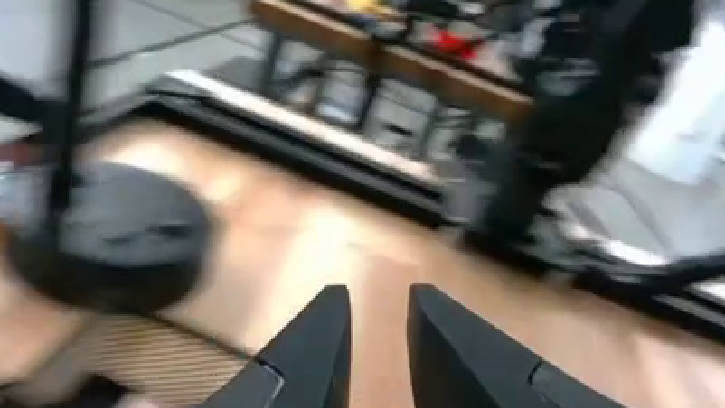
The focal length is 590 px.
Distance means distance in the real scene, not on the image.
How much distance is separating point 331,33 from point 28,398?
1.356 m

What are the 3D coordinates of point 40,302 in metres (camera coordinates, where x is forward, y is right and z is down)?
(0.285, -0.162, 0.049)

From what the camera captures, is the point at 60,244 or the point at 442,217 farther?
the point at 442,217

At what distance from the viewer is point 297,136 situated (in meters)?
0.603

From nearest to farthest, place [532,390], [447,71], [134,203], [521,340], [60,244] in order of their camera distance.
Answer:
1. [532,390]
2. [60,244]
3. [134,203]
4. [521,340]
5. [447,71]

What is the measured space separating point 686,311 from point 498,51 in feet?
4.075

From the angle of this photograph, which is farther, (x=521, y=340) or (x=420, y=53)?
(x=420, y=53)

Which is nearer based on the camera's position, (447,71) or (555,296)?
(555,296)

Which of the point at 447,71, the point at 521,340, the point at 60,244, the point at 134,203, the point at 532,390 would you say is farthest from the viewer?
the point at 447,71

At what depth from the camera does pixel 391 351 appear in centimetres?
37.1

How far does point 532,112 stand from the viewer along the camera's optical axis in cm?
52.1

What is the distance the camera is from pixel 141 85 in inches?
22.87

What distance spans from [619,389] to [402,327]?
0.555 ft

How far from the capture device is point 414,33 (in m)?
1.593

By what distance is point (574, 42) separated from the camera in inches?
20.07

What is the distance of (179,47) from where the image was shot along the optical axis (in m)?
3.741

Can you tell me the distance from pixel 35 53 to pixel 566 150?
10.339 feet

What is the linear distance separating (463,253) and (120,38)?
11.459 feet

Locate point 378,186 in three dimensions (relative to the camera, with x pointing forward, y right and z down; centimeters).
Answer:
(56.7, 1.5, -1.6)

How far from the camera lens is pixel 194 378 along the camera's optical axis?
279 millimetres

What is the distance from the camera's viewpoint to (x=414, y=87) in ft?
4.788

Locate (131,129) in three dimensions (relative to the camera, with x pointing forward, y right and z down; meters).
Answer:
(0.518, -0.208, -0.067)

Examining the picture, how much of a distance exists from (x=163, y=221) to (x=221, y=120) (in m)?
0.244
